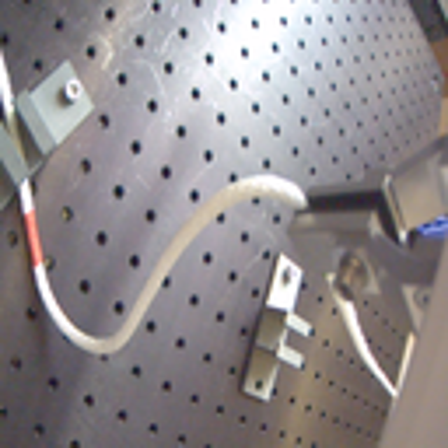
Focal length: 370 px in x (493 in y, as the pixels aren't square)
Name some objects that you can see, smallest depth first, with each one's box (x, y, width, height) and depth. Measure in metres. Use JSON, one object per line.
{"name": "metal bracket with pegs", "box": [0, 63, 94, 147], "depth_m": 0.188}
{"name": "metal bracket with pegs", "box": [242, 256, 70, 146], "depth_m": 0.284}

